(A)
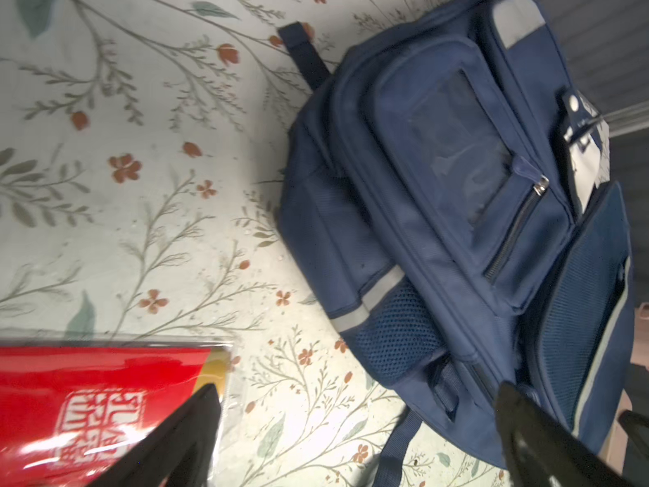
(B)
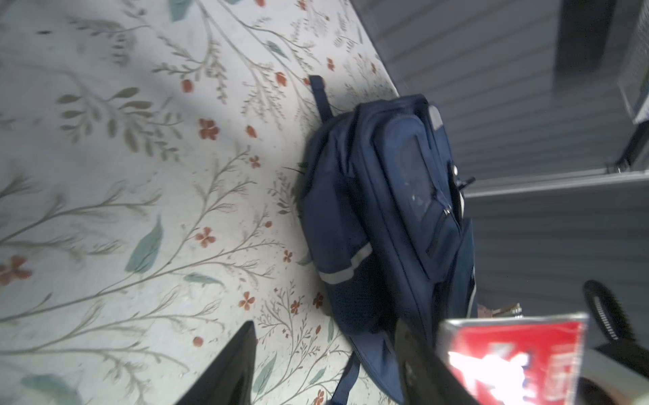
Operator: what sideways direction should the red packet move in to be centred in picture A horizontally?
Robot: right
